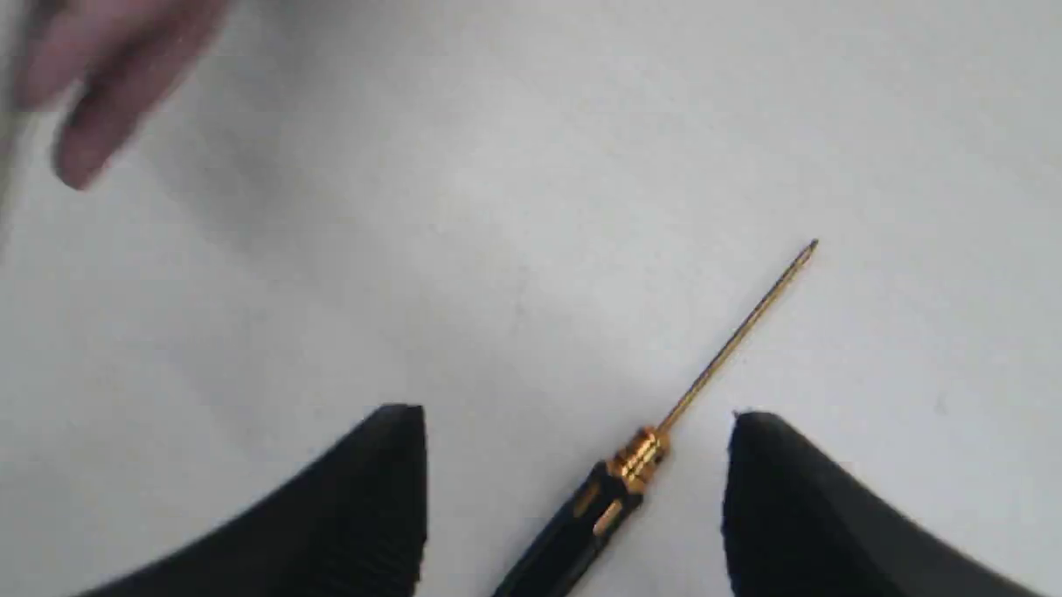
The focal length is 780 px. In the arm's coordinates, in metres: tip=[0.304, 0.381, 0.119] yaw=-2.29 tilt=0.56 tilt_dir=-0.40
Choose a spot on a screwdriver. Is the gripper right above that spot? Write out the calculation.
Screwdriver: pixel (604, 508)
Where the gripper would land: (644, 442)
Error right in the image ~ -0.011 m
Error up in the image ~ -0.021 m
Image right, in the arm's axes = (cos(yaw), sin(yaw)) = (cos(-2.29), sin(-2.29)) = (-0.659, -0.752)
Image up, in the arm's axes = (-sin(yaw), cos(yaw)) = (0.752, -0.659)
Move = error right * image right + error up * image up = -0.011 * (-0.659, -0.752) + (-0.021) * (0.752, -0.659) = (-0.009, 0.022) m
Target = tip + move = (0.304, 0.381) + (-0.009, 0.022) = (0.295, 0.403) m
Length of the move = sqrt((-0.009)**2 + 0.022**2) = 0.024 m
Lined up (within 0.02 m)? 0.024 >= 0.02, so no
